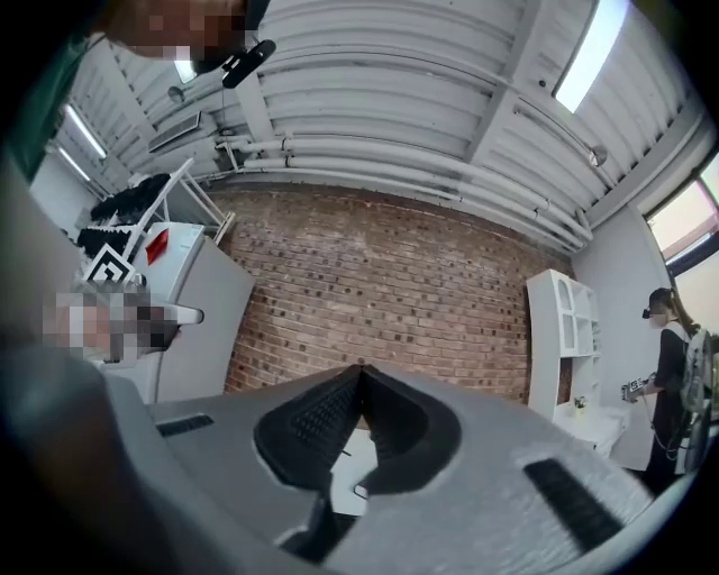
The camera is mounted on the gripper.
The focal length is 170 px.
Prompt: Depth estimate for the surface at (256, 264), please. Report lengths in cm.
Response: approx. 113.5 centimetres

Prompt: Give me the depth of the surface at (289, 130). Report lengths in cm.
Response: approx. 110.6 centimetres

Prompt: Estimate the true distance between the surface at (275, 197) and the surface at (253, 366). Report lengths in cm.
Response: approx. 141.5 centimetres

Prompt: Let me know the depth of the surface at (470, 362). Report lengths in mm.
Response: approx. 950 millimetres

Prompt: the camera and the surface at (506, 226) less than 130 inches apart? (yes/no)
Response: yes

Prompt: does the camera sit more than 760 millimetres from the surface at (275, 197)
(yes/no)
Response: yes

